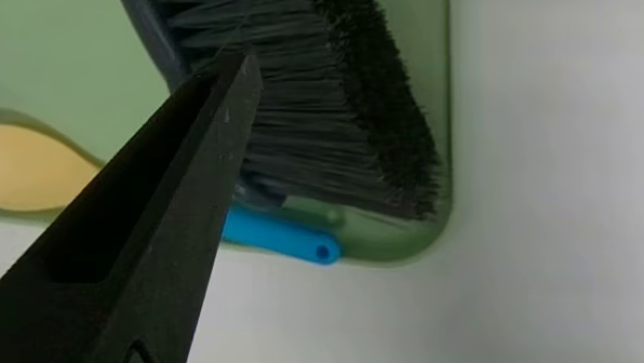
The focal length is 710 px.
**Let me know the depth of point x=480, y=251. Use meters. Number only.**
0.281

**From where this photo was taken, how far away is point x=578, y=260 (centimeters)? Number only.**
26.6

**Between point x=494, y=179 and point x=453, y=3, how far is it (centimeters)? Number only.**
7.0

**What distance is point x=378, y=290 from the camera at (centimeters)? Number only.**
30.7

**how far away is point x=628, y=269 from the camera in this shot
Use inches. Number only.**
10.2

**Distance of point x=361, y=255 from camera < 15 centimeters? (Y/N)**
N

